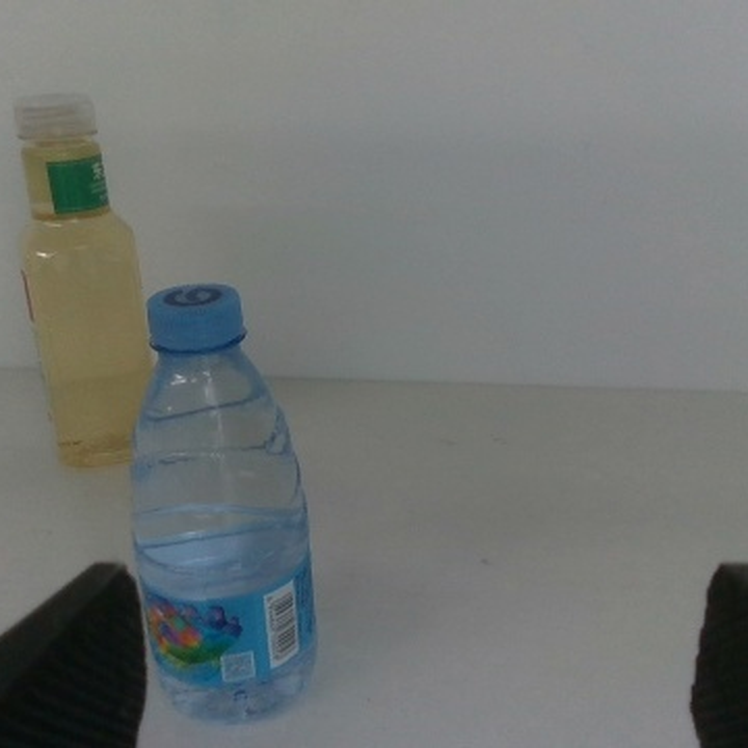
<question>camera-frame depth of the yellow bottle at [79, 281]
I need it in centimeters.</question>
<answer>About 50.8 cm from the camera.</answer>
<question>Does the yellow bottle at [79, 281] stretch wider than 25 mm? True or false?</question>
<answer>true</answer>
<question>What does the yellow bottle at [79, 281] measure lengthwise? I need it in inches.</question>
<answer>I'd put the yellow bottle at [79, 281] at 8.2 in.</answer>
